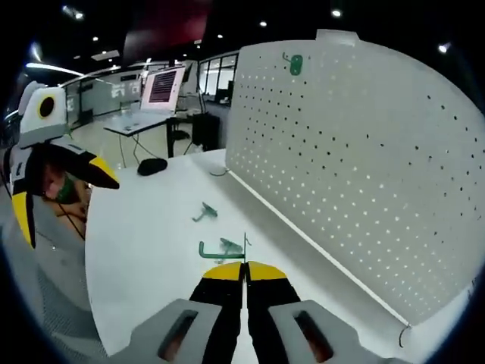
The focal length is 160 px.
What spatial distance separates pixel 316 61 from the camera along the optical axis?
0.603 feet

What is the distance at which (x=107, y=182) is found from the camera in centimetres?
12.1

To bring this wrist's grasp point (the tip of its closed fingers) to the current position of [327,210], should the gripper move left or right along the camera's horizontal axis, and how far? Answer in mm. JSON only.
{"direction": "right", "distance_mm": 134}

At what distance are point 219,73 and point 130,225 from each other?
5.701 meters

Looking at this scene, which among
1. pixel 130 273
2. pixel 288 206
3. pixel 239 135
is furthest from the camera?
pixel 239 135

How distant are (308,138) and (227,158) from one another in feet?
0.910

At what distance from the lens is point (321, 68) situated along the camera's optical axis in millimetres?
185

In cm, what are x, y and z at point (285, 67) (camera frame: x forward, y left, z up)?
(23.4, -7.8, 22.6)

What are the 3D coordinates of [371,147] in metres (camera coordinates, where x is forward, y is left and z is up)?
(0.169, -0.178, 0.057)

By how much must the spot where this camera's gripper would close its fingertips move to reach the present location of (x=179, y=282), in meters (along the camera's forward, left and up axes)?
(0.069, 0.111, -0.089)

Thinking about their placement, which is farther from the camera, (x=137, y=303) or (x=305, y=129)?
(x=305, y=129)

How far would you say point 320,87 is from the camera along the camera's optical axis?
20.1 cm

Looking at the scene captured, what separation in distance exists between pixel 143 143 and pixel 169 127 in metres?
2.361

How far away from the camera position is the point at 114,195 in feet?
1.040

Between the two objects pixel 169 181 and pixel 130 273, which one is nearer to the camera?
pixel 130 273

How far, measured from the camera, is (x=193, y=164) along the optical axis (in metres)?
0.498

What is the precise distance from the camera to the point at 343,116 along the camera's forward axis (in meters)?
0.190

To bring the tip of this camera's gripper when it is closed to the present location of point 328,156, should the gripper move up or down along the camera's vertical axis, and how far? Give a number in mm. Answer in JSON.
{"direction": "up", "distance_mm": 106}

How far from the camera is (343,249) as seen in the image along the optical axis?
23.9 centimetres

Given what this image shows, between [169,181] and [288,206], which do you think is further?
[169,181]

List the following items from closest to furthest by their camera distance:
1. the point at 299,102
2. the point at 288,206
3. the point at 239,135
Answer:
the point at 299,102 → the point at 288,206 → the point at 239,135

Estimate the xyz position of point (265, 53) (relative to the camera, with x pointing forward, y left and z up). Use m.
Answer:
(0.253, -0.044, 0.289)

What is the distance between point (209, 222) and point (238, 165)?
0.625 feet

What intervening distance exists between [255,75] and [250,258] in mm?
378

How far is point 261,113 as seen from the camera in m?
0.323

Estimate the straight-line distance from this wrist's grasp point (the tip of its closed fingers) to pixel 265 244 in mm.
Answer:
170

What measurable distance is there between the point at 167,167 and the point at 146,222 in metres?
0.236
